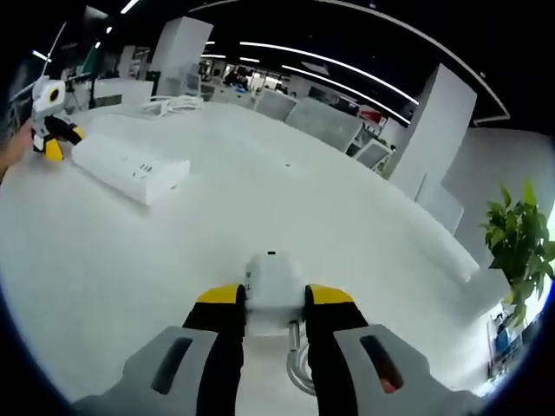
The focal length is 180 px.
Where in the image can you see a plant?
(520,238)

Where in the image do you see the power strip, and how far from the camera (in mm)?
[130,168], 155 mm

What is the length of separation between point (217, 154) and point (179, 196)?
0.150 meters

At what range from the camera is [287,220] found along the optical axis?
0.243 meters

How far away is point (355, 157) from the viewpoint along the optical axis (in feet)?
4.631

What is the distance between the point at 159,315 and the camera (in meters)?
0.094

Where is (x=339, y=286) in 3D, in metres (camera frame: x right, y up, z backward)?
(0.070, -0.088, -0.181)

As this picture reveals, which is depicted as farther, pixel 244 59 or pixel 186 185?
pixel 244 59

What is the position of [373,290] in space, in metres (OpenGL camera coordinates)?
(0.124, -0.107, -0.194)

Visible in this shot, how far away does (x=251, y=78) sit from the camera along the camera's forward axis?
13.010 ft

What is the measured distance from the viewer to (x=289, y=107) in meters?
1.702

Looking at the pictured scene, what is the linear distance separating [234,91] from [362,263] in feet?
9.704

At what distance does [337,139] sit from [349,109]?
3.892 metres

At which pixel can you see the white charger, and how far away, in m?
[274, 290], 0.101 m

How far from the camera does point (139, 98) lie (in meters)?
1.370

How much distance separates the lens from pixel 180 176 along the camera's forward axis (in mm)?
215

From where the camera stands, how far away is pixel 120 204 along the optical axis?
0.148 m

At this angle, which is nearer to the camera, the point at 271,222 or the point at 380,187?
the point at 271,222

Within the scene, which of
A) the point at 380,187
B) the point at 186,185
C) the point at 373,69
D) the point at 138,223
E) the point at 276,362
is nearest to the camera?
the point at 276,362

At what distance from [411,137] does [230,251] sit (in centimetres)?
256.3
